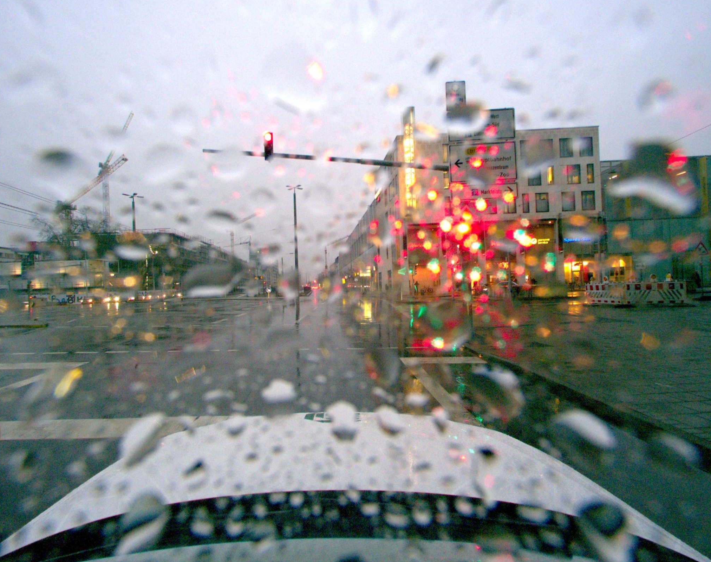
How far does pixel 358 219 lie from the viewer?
56.4m

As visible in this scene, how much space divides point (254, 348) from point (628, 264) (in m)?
16.8

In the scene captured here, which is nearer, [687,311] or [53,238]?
[687,311]

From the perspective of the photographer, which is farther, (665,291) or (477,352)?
(665,291)

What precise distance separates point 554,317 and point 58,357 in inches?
561

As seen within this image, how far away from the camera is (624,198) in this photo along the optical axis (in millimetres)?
50779

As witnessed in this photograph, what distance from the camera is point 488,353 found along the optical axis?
7.37 meters

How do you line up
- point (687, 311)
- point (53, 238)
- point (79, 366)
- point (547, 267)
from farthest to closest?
point (53, 238) > point (547, 267) > point (687, 311) > point (79, 366)

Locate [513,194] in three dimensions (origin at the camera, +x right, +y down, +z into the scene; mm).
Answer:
(4782, -2600, 10867)

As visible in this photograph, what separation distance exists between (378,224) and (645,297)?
155 feet

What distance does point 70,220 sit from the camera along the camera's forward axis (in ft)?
228

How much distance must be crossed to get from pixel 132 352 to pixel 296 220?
3947cm

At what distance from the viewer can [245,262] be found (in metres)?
38.0

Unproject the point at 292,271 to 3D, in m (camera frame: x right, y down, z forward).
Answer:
(-7.57, -1.14, 39.49)

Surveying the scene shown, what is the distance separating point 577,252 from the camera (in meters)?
50.3

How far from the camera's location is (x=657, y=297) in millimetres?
15894

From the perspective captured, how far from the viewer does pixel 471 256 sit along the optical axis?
162ft

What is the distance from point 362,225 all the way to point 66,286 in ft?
192

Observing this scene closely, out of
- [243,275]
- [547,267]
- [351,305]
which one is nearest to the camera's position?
[243,275]

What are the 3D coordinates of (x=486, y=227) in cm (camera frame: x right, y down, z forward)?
(1691, -697, 4640)

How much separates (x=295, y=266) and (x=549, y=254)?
1396 inches

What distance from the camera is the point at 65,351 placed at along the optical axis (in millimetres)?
7307

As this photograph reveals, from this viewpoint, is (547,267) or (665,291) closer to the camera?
(665,291)
